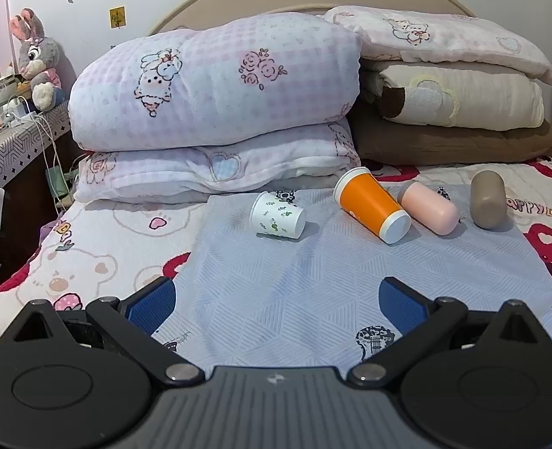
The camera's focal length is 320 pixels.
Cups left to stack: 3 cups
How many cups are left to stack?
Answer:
3 cups
What's the depth of the pink cup at pixel [429, 207] in this frame?
Answer:
51.7 centimetres
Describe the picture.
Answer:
A black gripper with blue pads faces a bed where four cups lie on a pale blue cloth, with folded bedding and pillows stacked behind them.
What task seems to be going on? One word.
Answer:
Tidying
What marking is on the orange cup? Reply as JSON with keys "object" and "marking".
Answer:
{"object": "orange cup", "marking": "white bands at the ends"}
